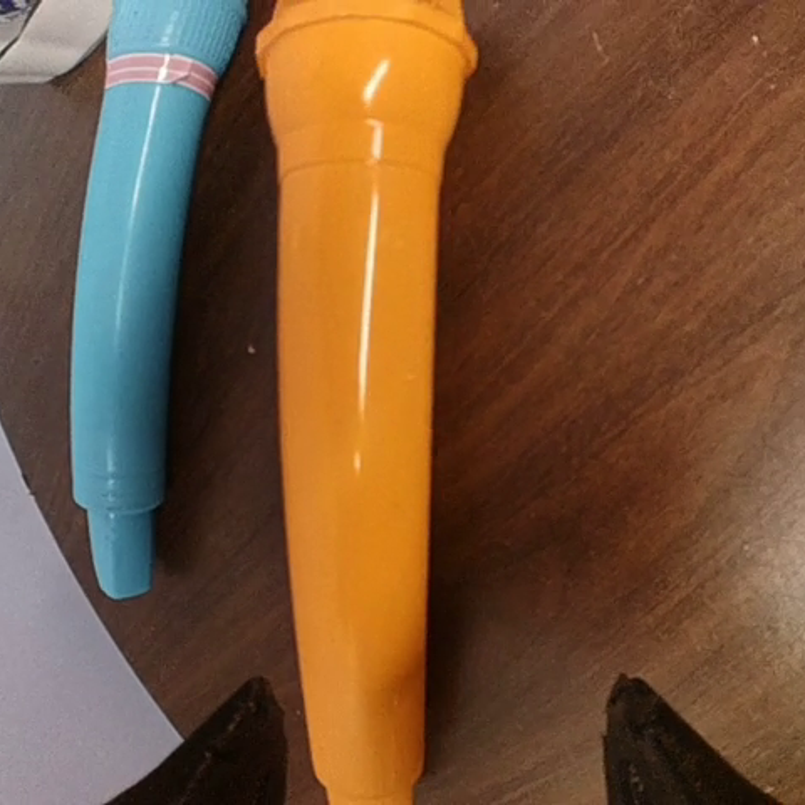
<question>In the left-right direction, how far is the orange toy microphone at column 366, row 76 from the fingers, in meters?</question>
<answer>Left 0.016 meters</answer>
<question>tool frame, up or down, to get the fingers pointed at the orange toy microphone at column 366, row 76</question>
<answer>Up</answer>
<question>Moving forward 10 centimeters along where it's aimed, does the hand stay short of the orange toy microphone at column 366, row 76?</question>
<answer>No</answer>
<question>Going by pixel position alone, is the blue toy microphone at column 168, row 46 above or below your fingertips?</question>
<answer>Above</answer>
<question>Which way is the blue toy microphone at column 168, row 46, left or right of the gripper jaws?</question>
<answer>Left</answer>
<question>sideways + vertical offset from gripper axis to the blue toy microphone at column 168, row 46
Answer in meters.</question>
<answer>Left 0.081 meters; up 0.133 meters</answer>
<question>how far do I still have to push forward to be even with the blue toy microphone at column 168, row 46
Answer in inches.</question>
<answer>3.8 inches</answer>
